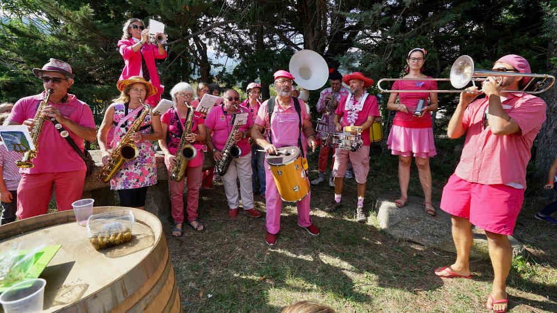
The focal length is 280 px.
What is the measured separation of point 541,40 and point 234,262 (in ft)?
21.4

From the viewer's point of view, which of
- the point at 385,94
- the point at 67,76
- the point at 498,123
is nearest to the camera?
the point at 498,123

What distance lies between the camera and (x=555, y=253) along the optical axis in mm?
3762

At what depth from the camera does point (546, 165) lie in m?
5.27

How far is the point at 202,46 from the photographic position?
8.60 meters

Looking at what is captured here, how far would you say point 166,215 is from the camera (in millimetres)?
4617

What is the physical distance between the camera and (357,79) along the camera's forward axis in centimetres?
459

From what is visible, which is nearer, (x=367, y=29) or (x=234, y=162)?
(x=234, y=162)

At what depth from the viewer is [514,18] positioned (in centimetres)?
564

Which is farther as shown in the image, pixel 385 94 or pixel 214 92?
pixel 385 94

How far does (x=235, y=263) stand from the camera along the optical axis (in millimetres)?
3539

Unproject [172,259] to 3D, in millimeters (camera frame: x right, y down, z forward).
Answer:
(-1352, 1327, 3611)

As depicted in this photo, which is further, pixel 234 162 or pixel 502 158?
pixel 234 162

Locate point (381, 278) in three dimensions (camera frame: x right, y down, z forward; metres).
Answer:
(1.19, 1.42, 3.26)

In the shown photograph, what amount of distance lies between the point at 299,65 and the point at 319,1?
2.26 m

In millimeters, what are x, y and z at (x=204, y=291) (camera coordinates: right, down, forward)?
(-801, 1469, 3061)

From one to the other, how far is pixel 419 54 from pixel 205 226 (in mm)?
4071

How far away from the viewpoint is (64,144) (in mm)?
2951

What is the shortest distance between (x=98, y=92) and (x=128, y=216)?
20.5ft

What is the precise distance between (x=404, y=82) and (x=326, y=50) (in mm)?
4448

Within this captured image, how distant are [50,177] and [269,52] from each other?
6.30 m

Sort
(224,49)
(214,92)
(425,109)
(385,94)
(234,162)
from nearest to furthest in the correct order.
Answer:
1. (425,109)
2. (234,162)
3. (214,92)
4. (385,94)
5. (224,49)

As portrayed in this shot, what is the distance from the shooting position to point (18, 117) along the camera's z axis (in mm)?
2877
